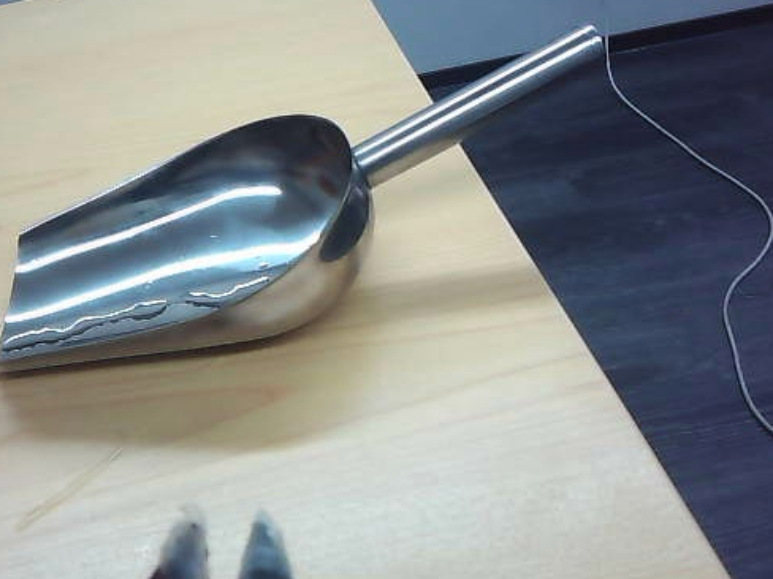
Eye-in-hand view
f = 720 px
end effector tip to the steel scoop located at (235,241) distance: 8.7 inches
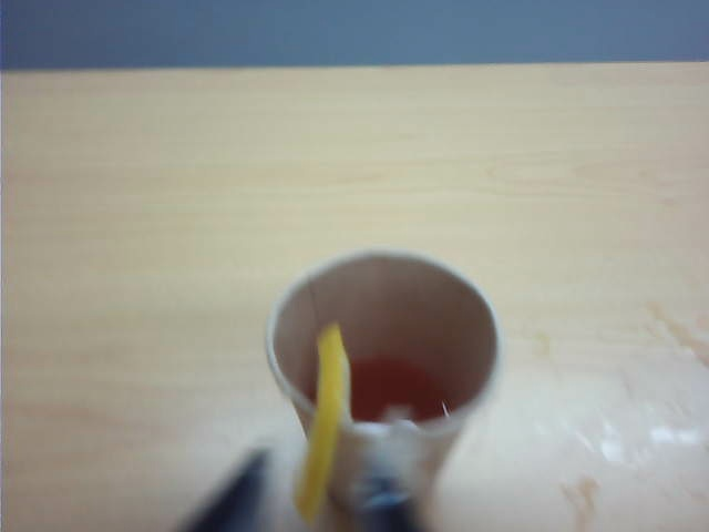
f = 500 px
end effector tip to the lemon slice located at (334,376) distance: 1.2 inches
